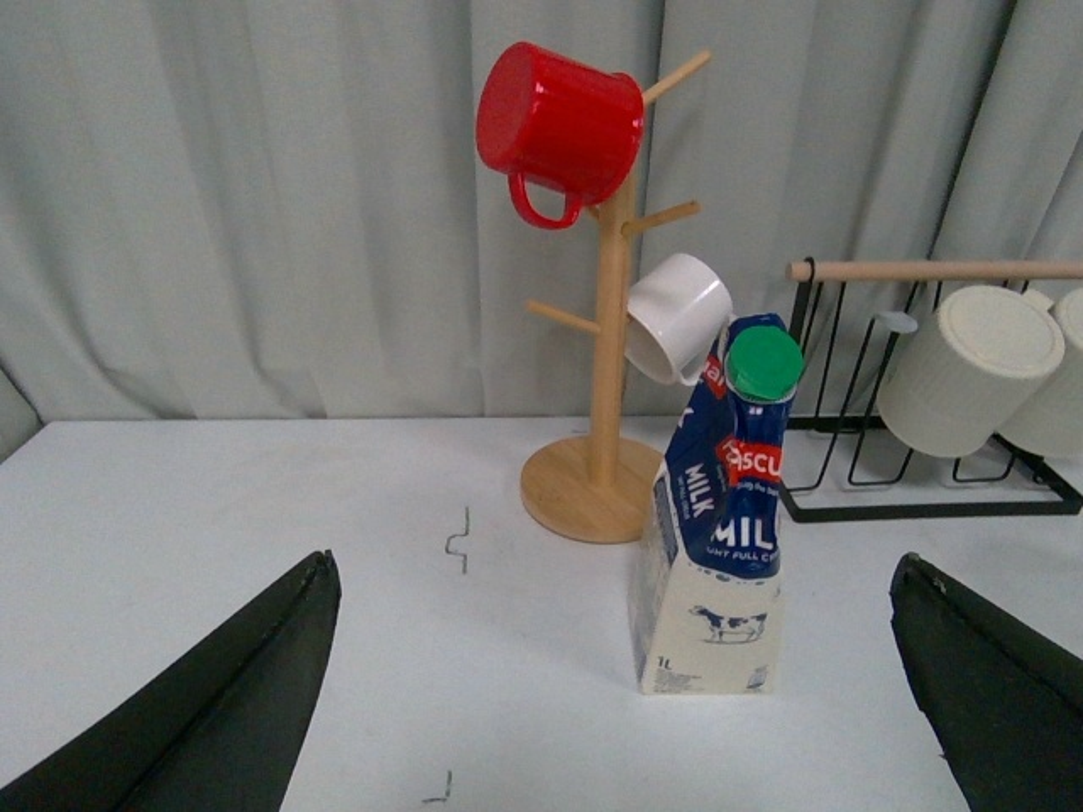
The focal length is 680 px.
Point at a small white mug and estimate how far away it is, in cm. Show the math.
Location: (990, 345)
Edges: (926, 324), (1016, 411)
Span in the image = √((1016 − 926)² + (411 − 324)²) = 125 px
True span ≈ 7.9 cm
Depth = focal length × true span ÷ span in the image = 680 × 7.9 ÷ 125 = 43.0 cm
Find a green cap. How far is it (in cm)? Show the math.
Location: (765, 362)
Edges: (732, 347), (797, 379)
Span in the image = √((797 − 732)² + (379 − 347)²) = 72 px
True span ≈ 2.9 cm
Depth = focal length × true span ÷ span in the image = 680 × 2.9 ÷ 72 = 27.4 cm
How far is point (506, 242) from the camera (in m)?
0.494
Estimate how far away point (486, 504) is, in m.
0.512
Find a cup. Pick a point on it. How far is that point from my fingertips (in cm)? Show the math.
Where the fingertips would meet: at (600, 558), depth ≈ 10.2 cm
Cup: at (559, 119), depth ≈ 33.4 cm
Forward = object depth − fingertip depth = 33.4 − 10.2 = 23.2 cm
Right of the fingertips ≈ 0.0 cm
Down from the fingertips ≈ -16.9 cm
Total distance = √(forward² + right² + down²) = √(23.2² + 0.0² + (-16.9)²) = 28.7 cm
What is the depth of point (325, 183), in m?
0.465
